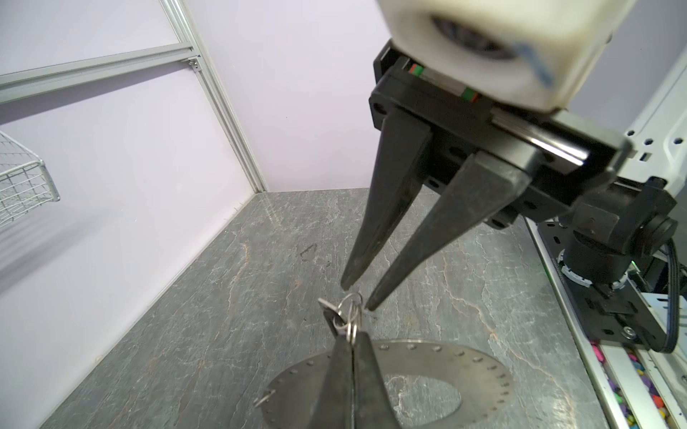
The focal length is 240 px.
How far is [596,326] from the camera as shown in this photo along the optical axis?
0.942 feet

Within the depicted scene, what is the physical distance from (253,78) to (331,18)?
24.9 centimetres

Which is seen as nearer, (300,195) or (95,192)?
(95,192)

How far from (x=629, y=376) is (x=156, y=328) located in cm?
68.0

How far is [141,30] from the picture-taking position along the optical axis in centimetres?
51.4

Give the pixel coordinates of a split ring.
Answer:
[349, 316]

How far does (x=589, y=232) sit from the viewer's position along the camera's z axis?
280 millimetres

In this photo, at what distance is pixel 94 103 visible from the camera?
44.6 cm

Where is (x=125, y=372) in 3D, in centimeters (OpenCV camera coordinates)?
(-35.9, 24.3, 38.9)

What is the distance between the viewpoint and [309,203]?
66.2cm

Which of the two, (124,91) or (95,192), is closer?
(95,192)

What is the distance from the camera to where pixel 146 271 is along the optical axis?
517 millimetres

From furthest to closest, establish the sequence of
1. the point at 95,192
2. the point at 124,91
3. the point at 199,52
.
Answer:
the point at 199,52 > the point at 124,91 > the point at 95,192

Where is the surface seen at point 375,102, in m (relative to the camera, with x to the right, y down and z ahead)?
(0.013, -0.045, 0.108)

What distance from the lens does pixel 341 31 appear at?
20.67 inches

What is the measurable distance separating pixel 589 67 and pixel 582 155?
0.102 ft

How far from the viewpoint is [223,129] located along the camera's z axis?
2.349ft

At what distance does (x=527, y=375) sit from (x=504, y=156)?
0.998 feet
